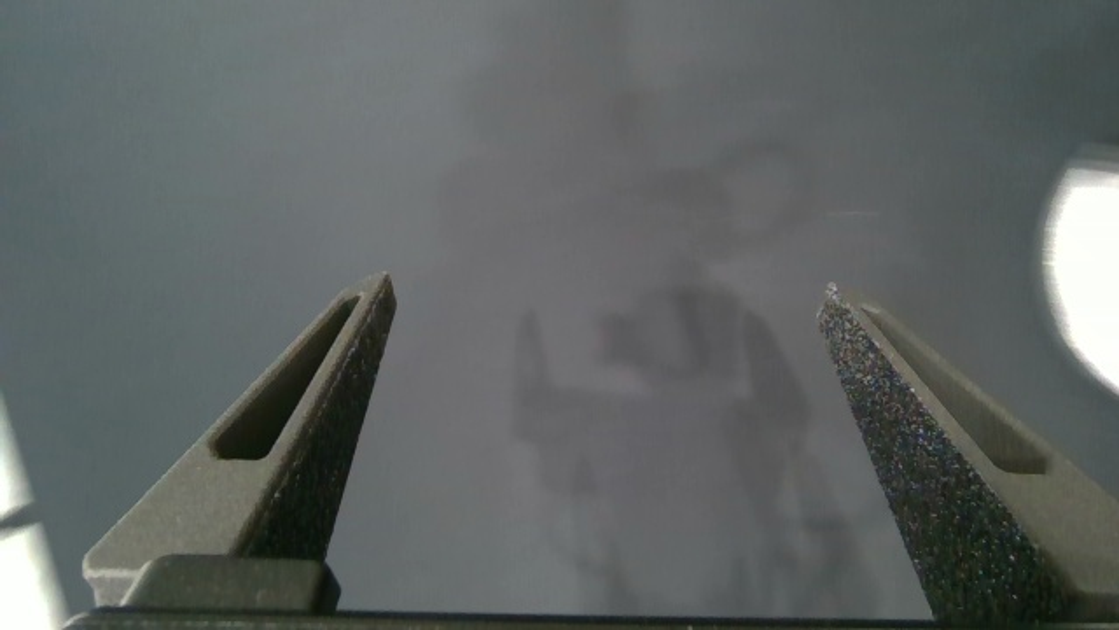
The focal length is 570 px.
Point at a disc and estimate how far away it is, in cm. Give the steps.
Position in the image: (1090, 263)
Opposite edges: (1079, 149), (1079, 363)
Apparent size = 363 - 149 = 214 px
True size ≈ 8.5 cm
Distance = focal length * true size / apparent size = 570 * 8.5 / 214 = 22.6 cm
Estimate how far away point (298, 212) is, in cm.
28.3
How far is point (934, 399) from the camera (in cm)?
8.8
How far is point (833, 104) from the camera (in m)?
0.24
